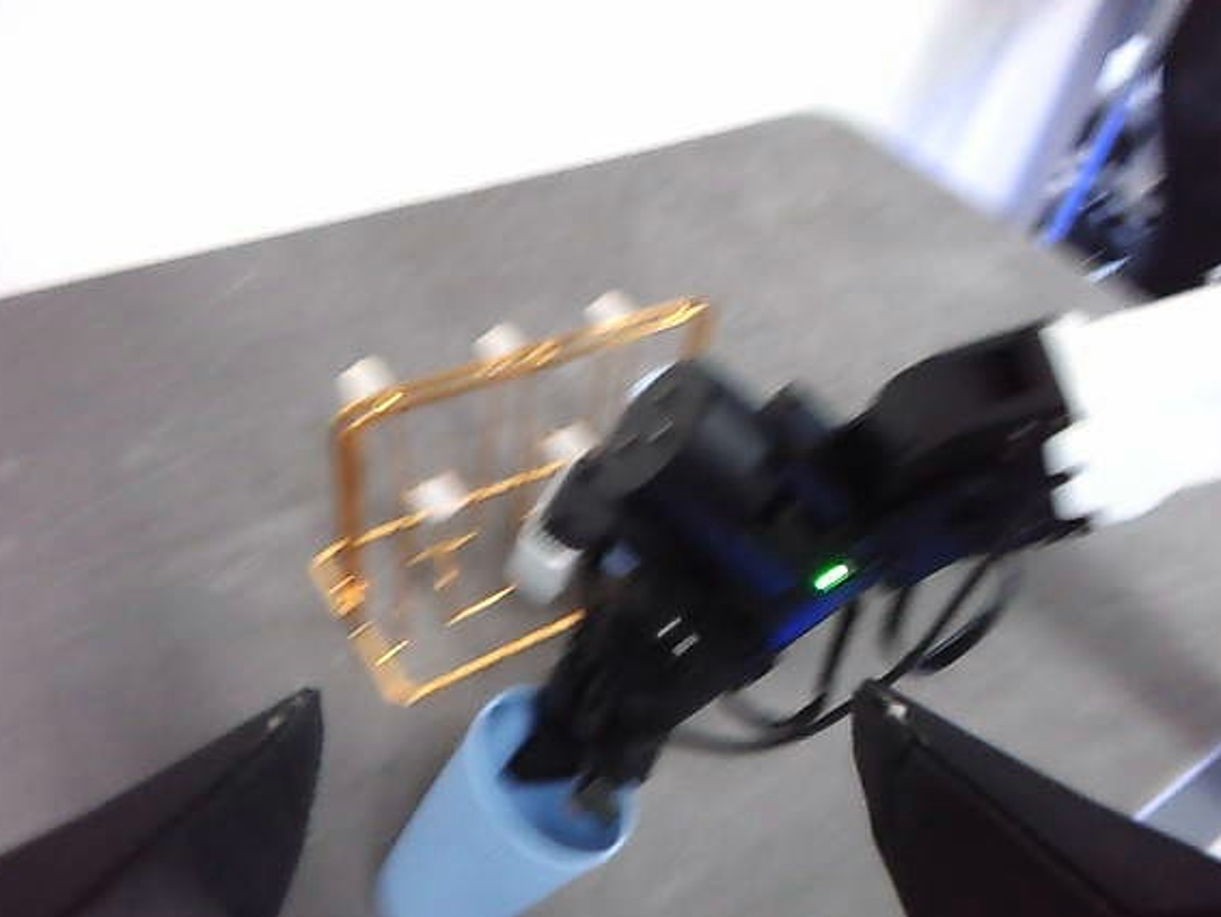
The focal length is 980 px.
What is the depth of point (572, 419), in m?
0.76
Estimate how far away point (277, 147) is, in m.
0.80
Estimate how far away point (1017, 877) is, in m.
0.09
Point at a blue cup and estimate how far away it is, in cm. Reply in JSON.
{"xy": [492, 842], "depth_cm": 38.3}
